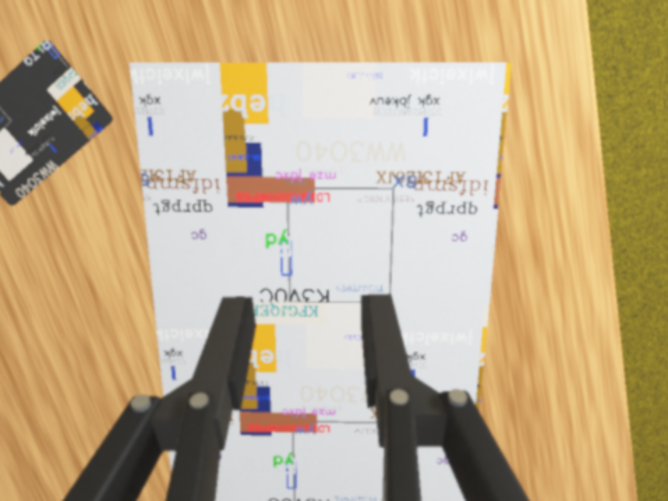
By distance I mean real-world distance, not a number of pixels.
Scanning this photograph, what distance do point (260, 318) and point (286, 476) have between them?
119 millimetres

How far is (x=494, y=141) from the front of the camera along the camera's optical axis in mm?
283

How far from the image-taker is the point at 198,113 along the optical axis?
28.3cm

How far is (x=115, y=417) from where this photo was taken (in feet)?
1.107

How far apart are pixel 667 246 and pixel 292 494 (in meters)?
1.259

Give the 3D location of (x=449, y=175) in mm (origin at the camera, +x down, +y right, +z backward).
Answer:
(-44, 67, -289)

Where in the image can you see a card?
[29, 123]

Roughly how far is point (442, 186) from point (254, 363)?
0.163 meters

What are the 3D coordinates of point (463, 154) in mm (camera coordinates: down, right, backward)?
(-55, 74, -285)

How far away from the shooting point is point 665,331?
1.306 meters

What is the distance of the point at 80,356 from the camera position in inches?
12.83

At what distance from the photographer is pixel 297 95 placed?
0.916ft

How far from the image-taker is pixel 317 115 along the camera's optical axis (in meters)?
0.282

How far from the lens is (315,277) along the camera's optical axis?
0.307 meters

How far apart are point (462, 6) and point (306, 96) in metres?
0.096
